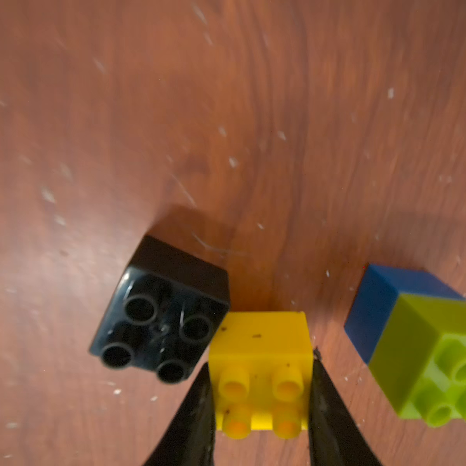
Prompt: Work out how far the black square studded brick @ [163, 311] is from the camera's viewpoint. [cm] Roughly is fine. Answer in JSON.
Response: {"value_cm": 7}

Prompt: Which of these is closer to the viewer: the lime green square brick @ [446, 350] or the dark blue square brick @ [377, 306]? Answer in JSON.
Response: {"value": "lime green square brick"}

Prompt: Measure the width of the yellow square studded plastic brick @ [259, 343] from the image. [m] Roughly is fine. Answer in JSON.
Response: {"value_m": 0.03}

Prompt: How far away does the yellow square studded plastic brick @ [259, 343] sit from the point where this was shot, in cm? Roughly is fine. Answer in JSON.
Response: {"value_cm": 8}

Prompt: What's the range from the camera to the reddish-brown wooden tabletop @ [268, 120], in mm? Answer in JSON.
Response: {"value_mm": 81}

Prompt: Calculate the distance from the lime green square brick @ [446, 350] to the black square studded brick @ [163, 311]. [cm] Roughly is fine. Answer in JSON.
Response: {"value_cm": 8}

